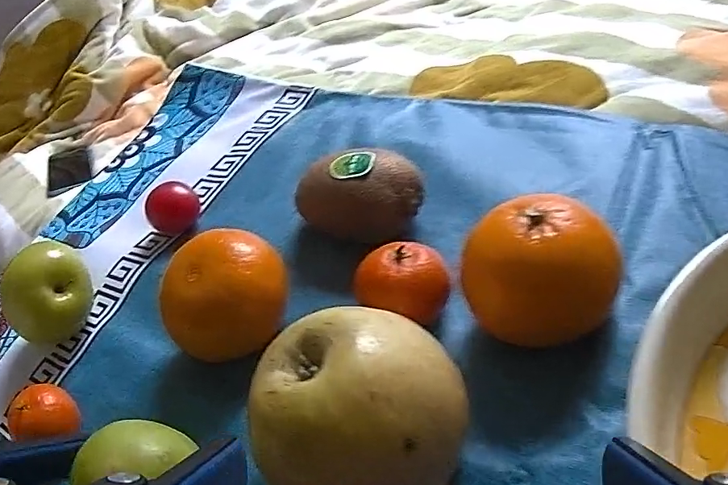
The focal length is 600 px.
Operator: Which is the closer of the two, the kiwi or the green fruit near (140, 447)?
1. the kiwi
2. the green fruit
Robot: 2.
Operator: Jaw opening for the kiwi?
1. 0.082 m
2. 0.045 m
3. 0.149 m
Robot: 2.
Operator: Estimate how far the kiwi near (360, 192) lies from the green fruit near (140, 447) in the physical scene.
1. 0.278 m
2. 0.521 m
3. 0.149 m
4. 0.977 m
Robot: 3.
